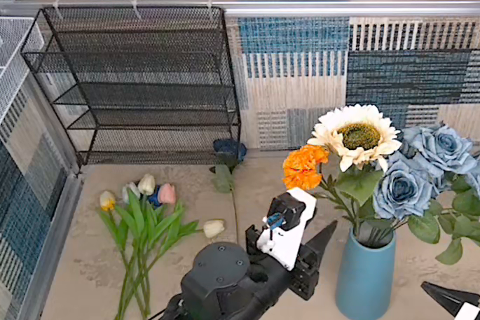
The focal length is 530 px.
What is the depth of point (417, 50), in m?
1.090
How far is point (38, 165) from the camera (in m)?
1.129
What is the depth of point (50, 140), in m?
1.177
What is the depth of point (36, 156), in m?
1.119
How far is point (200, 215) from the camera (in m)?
1.129
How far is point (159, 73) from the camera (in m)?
1.114
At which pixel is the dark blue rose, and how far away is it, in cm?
(232, 148), 117.4 cm
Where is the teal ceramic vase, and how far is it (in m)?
(366, 277), 0.843 m
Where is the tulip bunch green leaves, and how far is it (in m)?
(151, 218), 1.073 m
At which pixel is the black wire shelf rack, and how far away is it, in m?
(129, 85), 1.130 m
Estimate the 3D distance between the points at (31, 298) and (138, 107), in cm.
45.0
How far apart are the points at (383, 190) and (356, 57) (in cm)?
50.3
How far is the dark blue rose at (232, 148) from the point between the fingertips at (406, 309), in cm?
59.3
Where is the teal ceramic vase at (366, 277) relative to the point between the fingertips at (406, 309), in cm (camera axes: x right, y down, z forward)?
-4.5, -3.1, 9.9
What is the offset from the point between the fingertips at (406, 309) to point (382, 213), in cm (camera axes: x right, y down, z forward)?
-3.9, -13.5, -5.2
